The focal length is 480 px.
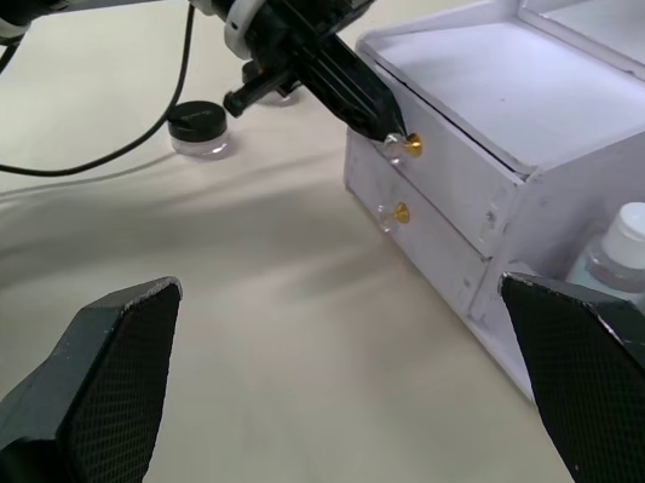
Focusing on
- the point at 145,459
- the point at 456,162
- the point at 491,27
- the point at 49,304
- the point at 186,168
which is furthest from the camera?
the point at 186,168

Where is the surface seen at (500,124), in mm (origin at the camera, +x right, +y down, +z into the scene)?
(89, -59, 242)

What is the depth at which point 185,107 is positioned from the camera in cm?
41.9

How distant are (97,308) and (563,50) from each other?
0.336 metres

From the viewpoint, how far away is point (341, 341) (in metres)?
0.283

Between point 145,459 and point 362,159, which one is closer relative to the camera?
point 145,459

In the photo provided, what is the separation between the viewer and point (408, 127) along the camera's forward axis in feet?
0.910

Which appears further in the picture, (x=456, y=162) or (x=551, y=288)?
(x=456, y=162)

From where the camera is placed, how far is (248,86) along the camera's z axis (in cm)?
26.3

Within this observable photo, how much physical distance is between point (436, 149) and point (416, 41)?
93 mm

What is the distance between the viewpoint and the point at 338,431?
0.803 ft

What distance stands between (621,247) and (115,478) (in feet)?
0.705

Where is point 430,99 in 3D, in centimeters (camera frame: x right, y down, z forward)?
(5.8, -7.7, 26.2)

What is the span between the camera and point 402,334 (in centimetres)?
29.0

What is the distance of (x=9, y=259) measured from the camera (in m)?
0.319

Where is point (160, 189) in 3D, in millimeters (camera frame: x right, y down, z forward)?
(-131, -42, 377)

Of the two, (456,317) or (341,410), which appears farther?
(456,317)

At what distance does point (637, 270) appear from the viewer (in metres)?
0.207

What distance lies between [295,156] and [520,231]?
0.230 metres

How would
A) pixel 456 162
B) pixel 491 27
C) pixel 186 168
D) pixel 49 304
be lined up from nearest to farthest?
pixel 456 162, pixel 49 304, pixel 491 27, pixel 186 168

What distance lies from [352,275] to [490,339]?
9.4 centimetres

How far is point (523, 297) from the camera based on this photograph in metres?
0.097
